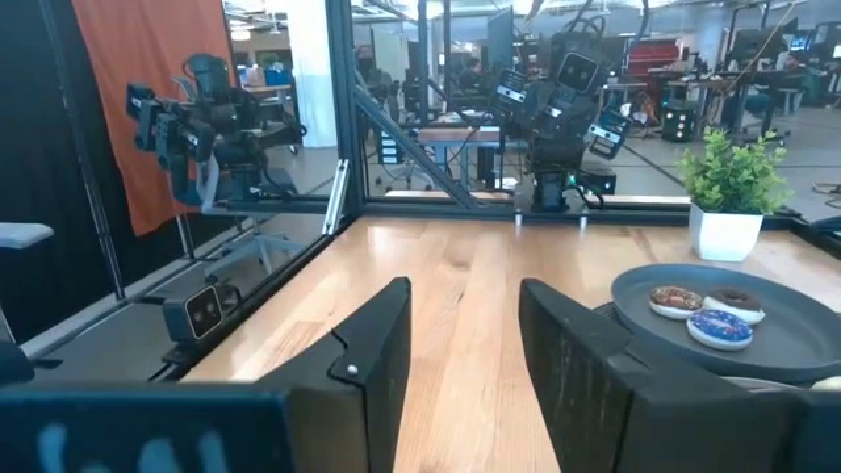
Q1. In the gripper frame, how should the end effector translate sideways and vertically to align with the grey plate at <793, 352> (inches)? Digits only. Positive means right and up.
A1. (12.6, -6.8)

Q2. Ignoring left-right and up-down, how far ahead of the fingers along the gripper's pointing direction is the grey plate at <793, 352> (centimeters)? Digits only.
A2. 22.2

